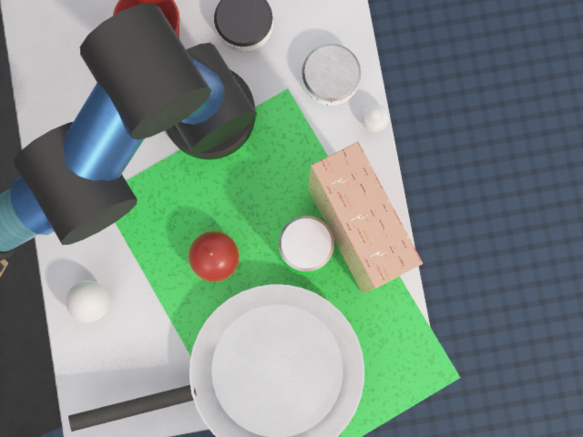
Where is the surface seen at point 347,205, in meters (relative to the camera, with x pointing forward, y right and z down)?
(1.143, 0.068, -0.016)

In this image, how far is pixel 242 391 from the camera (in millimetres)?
1321

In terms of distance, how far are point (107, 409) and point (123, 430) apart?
0.245 ft

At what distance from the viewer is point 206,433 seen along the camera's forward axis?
218.6cm

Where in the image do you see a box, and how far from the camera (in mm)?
(362, 218), 1141 mm

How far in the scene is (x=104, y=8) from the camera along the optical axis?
1.388 m

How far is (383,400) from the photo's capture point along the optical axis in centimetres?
132.4

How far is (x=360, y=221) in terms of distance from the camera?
1.141 meters

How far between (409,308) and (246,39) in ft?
1.476

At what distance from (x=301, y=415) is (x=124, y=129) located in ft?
1.675

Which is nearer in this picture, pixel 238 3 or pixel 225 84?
pixel 225 84

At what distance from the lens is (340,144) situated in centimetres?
136.5

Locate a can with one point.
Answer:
[243,24]

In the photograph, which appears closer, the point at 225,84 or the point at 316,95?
the point at 225,84

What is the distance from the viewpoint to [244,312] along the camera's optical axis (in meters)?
1.332

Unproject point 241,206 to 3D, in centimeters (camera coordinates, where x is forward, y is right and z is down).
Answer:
(135.4, -7.2, -1.8)

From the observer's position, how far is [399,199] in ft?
4.449

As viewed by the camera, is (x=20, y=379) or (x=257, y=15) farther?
(x=20, y=379)

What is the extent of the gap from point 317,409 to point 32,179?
0.517 metres
